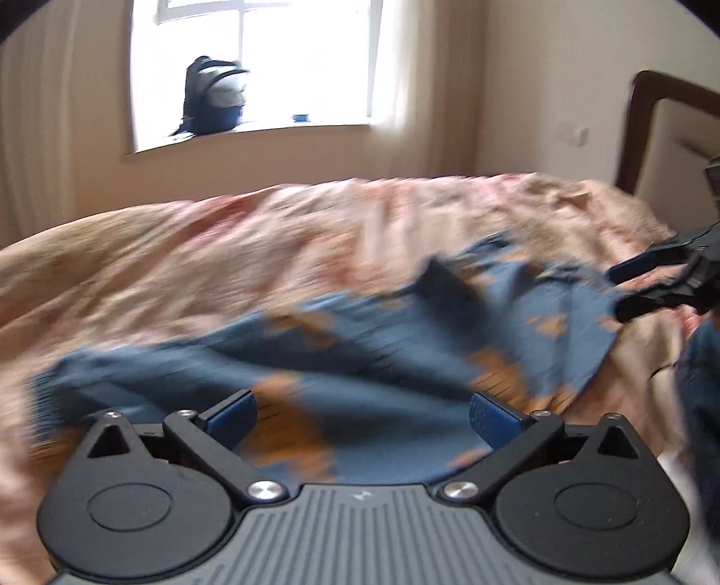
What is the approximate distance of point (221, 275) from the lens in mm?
331

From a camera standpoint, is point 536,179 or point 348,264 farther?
point 536,179

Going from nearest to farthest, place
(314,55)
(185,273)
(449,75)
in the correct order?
1. (185,273)
2. (449,75)
3. (314,55)

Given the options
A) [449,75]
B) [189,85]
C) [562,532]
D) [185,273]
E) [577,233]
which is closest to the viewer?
[562,532]

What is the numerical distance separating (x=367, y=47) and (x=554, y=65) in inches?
53.20

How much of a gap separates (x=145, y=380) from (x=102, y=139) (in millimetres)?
1593

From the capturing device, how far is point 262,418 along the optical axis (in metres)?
0.198

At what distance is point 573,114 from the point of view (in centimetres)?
106.3

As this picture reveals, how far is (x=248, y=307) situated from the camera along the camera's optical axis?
12.30 inches

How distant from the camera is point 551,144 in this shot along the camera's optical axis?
1.249 metres

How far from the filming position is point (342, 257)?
378 mm

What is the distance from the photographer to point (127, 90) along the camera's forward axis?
97.3cm

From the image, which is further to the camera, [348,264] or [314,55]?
[314,55]

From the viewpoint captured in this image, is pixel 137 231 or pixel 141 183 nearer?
pixel 137 231

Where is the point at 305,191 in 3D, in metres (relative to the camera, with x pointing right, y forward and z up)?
(-0.094, 0.508, 0.193)

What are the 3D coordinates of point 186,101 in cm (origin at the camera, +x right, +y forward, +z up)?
(-87.6, 124.5, 104.7)

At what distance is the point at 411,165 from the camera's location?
1.661 metres

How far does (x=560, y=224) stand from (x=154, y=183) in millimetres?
1614

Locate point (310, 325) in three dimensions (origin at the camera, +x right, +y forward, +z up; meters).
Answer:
(-0.042, 0.261, -0.010)

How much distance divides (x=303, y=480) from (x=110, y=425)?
0.437ft

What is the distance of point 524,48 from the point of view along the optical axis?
1.123 metres

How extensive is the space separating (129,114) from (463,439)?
5.650 feet

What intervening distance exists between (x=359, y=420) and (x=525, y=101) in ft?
5.710
